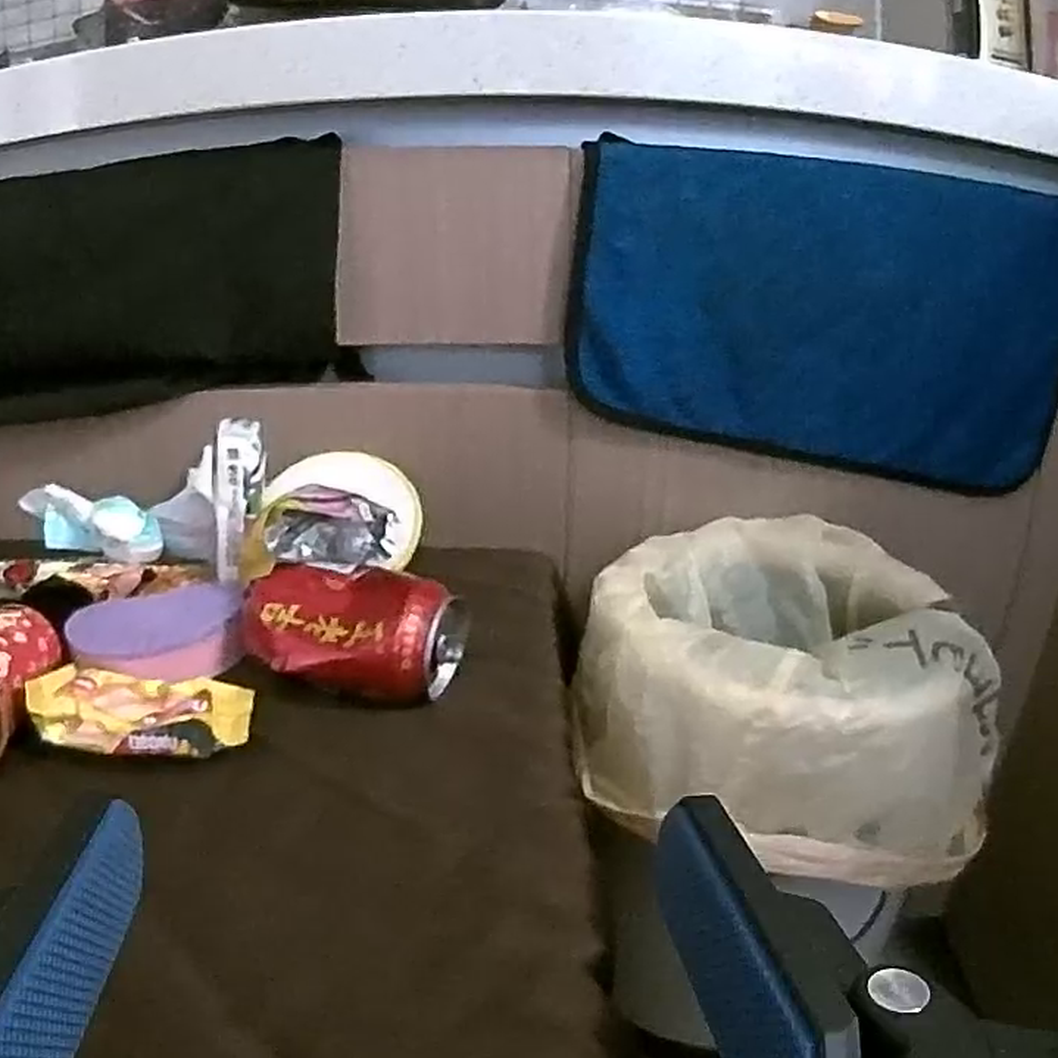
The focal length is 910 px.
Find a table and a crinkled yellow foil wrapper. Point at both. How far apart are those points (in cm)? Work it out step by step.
Table: pixel (333, 979), depth ≈ 29.4 cm
Crinkled yellow foil wrapper: pixel (141, 717), depth ≈ 41.3 cm
Difference in the image plane ≈ 12.2 cm
Depth difference = 41.3 - 29.4 = 11.9 cm
Total distance = sqrt(difference in the image plane^2 + depth difference^2) = sqrt(12.2^2 + 11.9^2) = 17.0 cm
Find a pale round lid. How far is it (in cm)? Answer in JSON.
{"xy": [373, 484], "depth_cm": 59.2}
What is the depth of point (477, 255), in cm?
54.8
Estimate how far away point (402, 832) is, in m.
0.366
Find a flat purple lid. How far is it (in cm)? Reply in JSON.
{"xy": [158, 630], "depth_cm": 47.0}
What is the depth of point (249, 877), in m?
0.341
